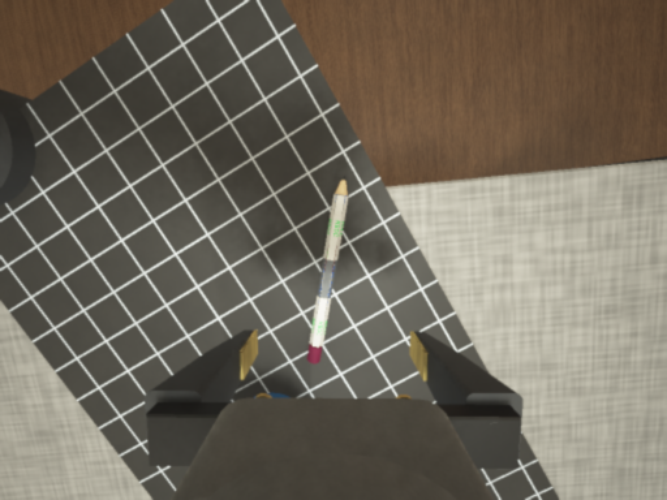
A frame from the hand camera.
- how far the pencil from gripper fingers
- 99 mm.
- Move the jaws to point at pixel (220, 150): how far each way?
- Left 82 mm, then up 102 mm.
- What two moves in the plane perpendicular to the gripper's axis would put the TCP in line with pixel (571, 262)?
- Right 179 mm, then up 19 mm.
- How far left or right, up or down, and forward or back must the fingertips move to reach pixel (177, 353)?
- Left 126 mm, then down 56 mm, then forward 112 mm.
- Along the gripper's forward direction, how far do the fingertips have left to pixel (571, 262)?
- 106 mm.
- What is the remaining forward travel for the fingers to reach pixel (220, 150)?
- 105 mm.
